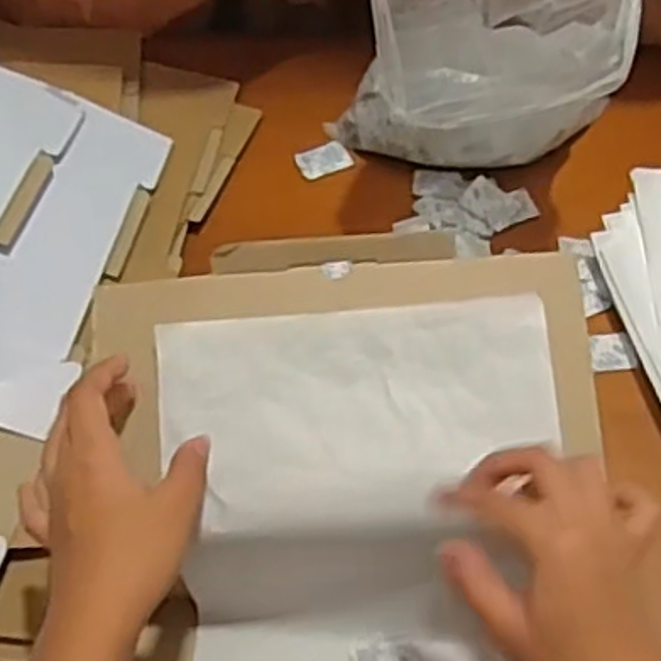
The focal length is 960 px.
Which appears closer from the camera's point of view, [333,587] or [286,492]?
[286,492]

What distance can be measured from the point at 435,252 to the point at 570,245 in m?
0.207

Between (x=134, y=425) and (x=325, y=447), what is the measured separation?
108 mm

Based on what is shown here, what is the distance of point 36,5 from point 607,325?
547 mm

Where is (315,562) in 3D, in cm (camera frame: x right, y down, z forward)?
(-0.9, 14.5, 60.1)

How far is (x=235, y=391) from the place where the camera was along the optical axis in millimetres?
523

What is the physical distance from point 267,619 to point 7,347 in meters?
0.245

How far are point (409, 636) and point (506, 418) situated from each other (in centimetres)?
15.4

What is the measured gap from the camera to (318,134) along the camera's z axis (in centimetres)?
80.4

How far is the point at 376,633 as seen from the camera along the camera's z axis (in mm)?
581

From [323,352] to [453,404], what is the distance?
0.077 meters

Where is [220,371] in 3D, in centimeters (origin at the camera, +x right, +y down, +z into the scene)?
(-5.9, 2.2, 52.4)

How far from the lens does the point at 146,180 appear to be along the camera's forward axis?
2.442ft

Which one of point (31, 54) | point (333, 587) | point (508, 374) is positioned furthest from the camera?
point (31, 54)

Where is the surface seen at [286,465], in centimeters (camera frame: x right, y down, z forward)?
(-2.4, 7.3, 52.3)

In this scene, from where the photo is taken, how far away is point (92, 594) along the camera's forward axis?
41.0cm

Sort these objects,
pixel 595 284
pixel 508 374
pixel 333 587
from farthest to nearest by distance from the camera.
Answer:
pixel 595 284 → pixel 333 587 → pixel 508 374

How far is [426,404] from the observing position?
1.719 ft

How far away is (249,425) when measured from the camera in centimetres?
52.2

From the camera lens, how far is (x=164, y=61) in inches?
32.75

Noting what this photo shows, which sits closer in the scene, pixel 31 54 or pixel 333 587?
pixel 333 587

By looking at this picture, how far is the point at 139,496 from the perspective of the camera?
0.440 meters
